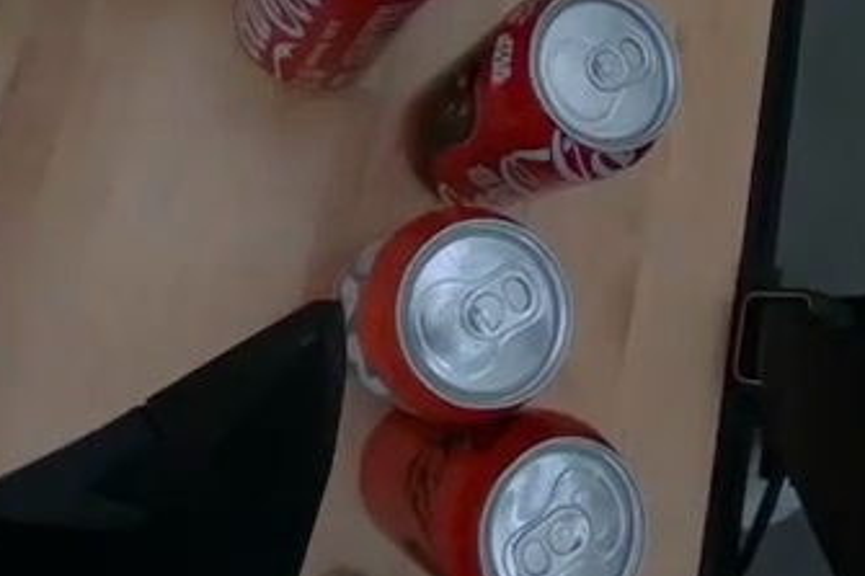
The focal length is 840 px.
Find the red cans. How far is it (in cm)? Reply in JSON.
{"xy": [478, 308], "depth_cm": 24.0}
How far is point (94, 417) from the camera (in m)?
0.309
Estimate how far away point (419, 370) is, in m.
0.231
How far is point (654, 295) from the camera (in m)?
0.402
